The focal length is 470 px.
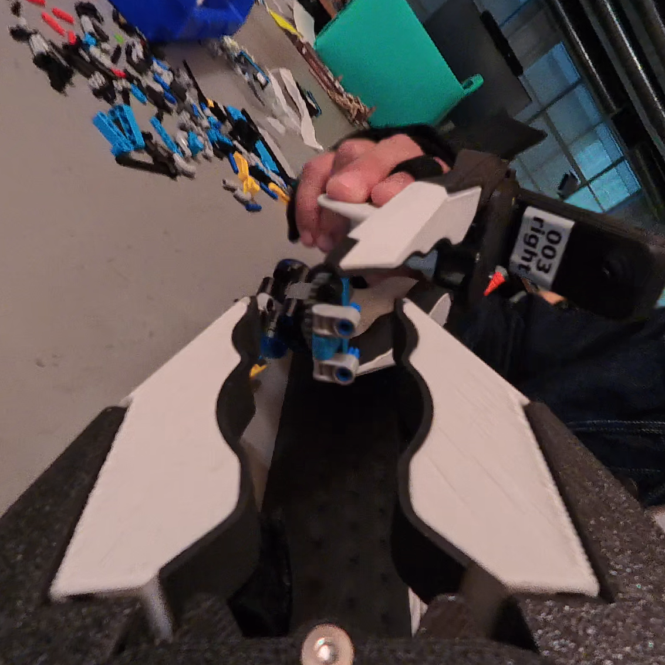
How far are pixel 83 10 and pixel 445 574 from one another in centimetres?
50.1

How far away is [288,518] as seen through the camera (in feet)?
0.789

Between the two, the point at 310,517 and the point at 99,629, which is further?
the point at 310,517

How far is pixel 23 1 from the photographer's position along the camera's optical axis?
34.6cm

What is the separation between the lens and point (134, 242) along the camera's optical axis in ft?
0.963

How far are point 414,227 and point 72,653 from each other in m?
0.155

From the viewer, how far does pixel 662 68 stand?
459.9cm

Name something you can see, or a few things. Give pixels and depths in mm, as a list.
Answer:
- green bin (392, 52): 1313 mm

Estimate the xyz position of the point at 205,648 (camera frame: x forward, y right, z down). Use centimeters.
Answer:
(5.1, -1.4, 3.5)

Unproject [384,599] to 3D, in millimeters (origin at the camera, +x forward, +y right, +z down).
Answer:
(248, 27, 143)

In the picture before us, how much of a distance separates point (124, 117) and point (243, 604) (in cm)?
32.9

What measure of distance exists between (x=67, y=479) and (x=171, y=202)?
0.311 m

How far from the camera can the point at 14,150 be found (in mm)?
259

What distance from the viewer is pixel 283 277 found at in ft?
0.543

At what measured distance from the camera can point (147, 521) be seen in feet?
0.226

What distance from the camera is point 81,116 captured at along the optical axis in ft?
1.065
